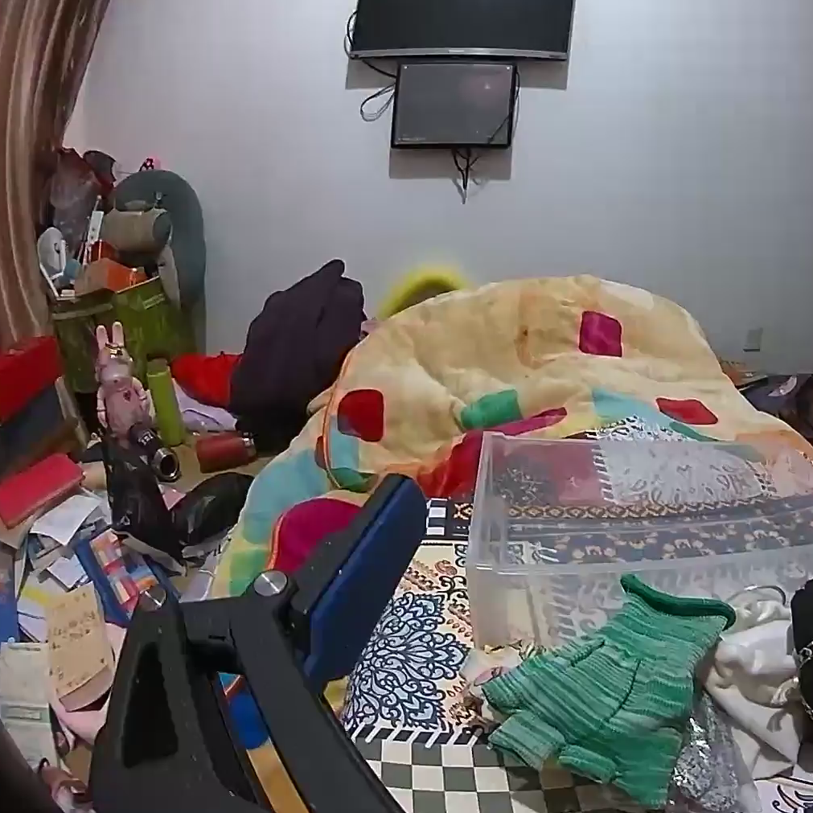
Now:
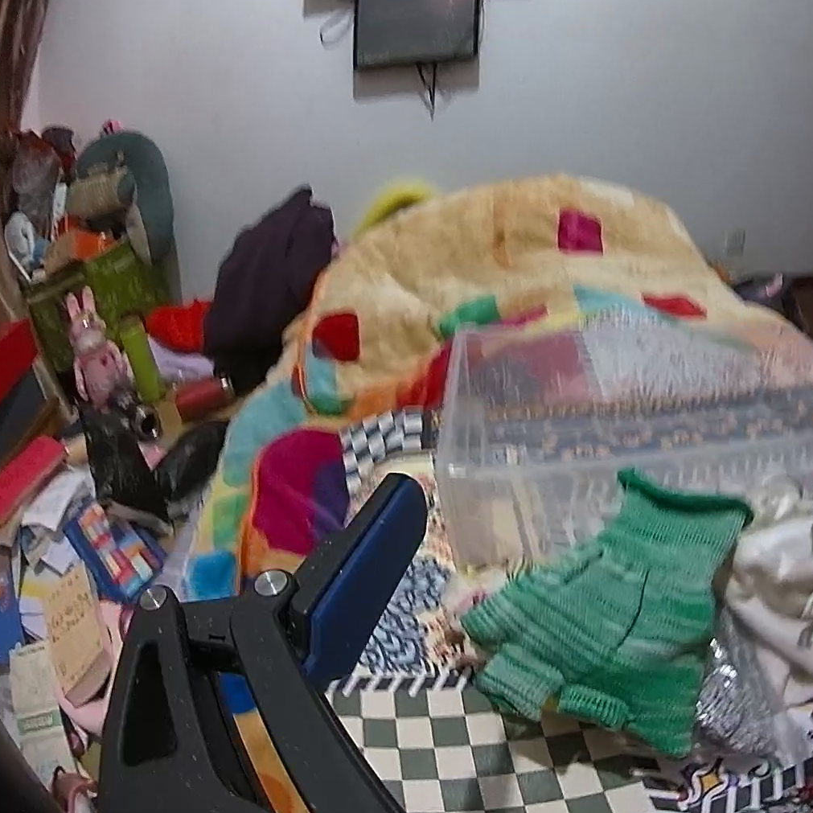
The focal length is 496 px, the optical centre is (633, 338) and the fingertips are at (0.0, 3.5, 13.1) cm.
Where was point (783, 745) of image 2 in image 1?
[749, 810]
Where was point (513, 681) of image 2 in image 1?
[523, 738]
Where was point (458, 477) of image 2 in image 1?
[480, 570]
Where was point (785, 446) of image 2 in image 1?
[777, 557]
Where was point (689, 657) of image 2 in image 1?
[670, 729]
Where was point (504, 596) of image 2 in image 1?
[519, 671]
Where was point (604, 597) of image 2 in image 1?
[603, 678]
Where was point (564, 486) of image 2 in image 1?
[573, 582]
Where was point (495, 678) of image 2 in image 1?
[508, 734]
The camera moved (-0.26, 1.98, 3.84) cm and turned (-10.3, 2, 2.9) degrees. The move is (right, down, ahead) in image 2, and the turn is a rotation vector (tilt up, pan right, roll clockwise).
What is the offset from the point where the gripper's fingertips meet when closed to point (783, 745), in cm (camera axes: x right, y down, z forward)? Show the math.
Same point in image 1: (749, 810)
Lens distortion: too large to triangulate
Depth ≈ 14.2 cm
Right of the camera ≈ 6.1 cm
Down from the camera ≈ 16.5 cm
From the fingertips = (right, down, depth) − fingertips = (6.1, 16.5, 14.2) − (0.0, 3.5, 13.1) = (6.1, 13.0, 1.1) cm
Between the fingers? no
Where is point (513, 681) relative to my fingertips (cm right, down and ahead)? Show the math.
Same point in image 1: (523, 738)
Lens distortion: too large to triangulate
Depth ≈ 12.2 cm
Right of the camera ≈ -3.7 cm
Down from the camera ≈ 10.5 cm
From the fingertips = (right, down, depth) − fingertips = (-3.7, 10.5, 12.2) − (0.0, 3.5, 13.1) = (-3.7, 7.0, -0.9) cm
Between the fingers? no
